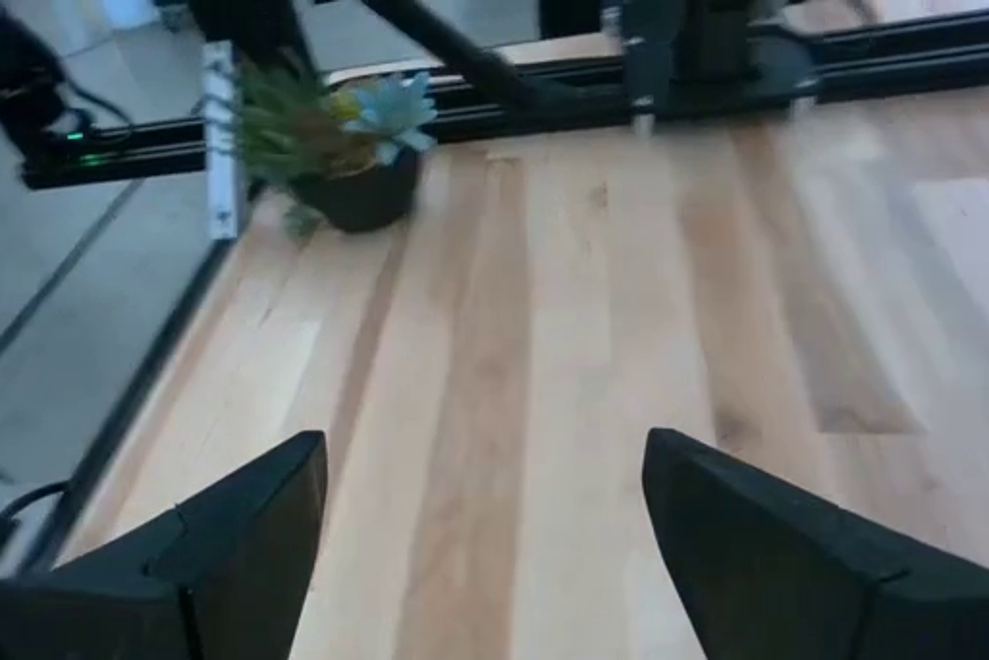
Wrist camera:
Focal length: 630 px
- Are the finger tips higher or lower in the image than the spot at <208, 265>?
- lower
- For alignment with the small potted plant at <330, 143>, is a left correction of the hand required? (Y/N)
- Y
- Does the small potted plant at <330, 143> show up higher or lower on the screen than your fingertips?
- higher
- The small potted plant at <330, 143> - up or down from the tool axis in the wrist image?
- up
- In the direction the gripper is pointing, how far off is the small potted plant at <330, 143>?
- 31.8cm
